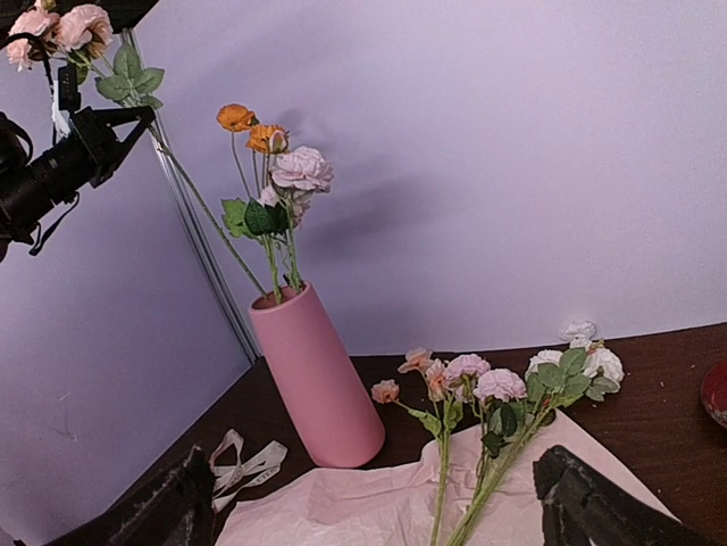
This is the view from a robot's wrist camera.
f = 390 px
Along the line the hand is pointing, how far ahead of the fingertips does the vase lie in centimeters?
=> Approx. 30.5 cm.
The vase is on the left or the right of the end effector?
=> Left.
